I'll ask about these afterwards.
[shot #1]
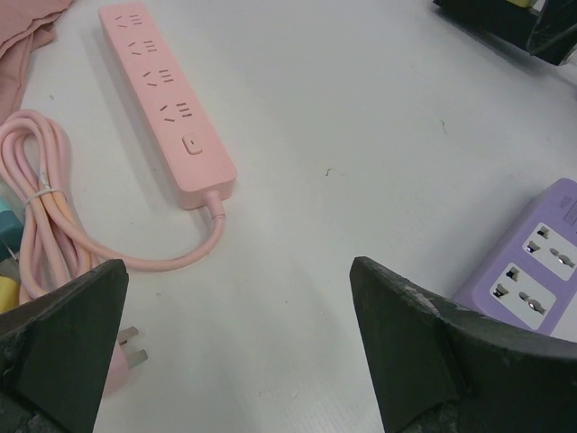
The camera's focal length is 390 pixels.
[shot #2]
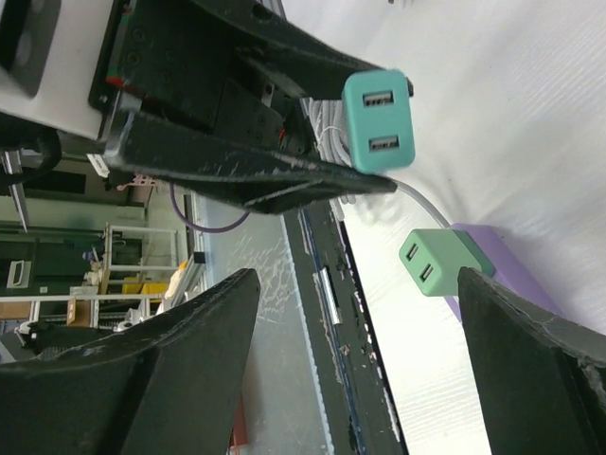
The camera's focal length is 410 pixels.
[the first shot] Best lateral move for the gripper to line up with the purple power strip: right.
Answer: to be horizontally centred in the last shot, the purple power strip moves left.
